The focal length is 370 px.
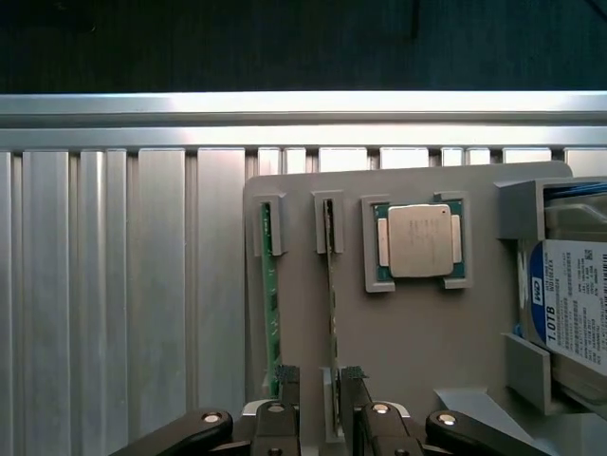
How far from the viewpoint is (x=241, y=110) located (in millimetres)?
245

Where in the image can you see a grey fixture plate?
(407, 351)

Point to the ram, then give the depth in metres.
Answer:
[330, 286], 0.213 metres

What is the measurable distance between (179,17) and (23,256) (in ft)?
3.535

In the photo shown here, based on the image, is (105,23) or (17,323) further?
(105,23)

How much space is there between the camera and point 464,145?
0.795 ft

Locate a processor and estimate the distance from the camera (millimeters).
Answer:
(418, 241), 221 millimeters

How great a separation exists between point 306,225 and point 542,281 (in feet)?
0.450

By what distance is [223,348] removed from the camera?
0.802ft

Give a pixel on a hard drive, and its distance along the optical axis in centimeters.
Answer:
(574,305), 17.8 centimeters

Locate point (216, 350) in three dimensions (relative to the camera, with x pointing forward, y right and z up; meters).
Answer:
(0.245, -0.056, -0.077)

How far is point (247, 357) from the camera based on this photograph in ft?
0.799

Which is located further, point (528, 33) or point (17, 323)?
point (528, 33)

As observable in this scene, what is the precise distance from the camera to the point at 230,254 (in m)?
0.244

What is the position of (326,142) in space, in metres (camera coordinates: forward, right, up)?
(0.244, 0.016, 0.059)

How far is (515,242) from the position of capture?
0.760 feet

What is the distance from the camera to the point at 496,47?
1.092 m

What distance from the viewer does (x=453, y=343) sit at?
0.235m

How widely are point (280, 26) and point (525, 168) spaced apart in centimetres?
104.4
